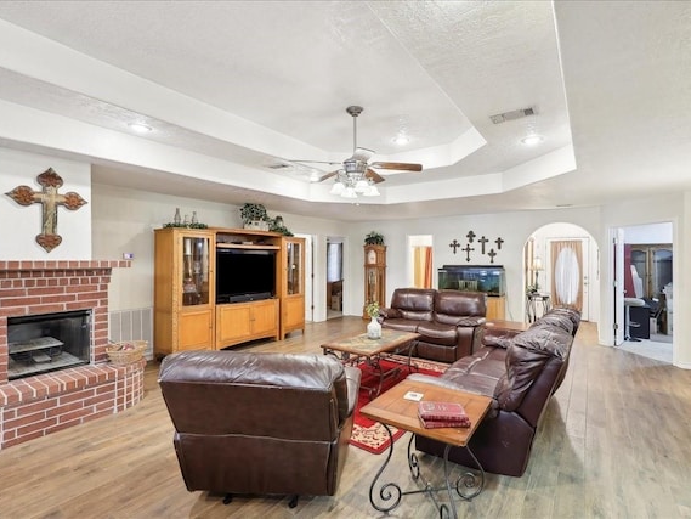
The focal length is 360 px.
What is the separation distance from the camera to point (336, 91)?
2980 millimetres

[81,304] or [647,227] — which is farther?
[647,227]

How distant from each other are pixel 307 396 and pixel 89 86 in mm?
2643

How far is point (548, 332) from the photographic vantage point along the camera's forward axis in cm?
235

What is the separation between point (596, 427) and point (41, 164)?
5.35 meters

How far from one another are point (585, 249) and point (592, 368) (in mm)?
4549

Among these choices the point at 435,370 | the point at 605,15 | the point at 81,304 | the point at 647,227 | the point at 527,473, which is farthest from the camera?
the point at 647,227

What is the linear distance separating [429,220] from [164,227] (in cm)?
528

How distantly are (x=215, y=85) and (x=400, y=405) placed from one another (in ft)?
9.01

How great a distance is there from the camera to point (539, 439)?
284 cm

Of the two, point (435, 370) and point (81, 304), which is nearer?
point (81, 304)

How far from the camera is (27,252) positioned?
3.23 metres

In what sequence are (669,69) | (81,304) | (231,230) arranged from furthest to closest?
(231,230), (81,304), (669,69)

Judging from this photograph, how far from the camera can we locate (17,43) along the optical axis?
2.32 m

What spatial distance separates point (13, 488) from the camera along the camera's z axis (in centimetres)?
239

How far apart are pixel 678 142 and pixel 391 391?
286 cm

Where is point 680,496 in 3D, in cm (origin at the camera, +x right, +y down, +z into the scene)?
(206, 145, 213)

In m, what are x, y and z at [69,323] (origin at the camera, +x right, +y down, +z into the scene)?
(-2.67, 0.63, 3.63)

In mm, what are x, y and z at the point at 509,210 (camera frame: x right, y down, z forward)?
(3215, -950, 6919)

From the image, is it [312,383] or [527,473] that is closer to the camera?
[312,383]

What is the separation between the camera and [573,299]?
329 inches

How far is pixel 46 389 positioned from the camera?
305cm

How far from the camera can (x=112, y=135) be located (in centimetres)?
342
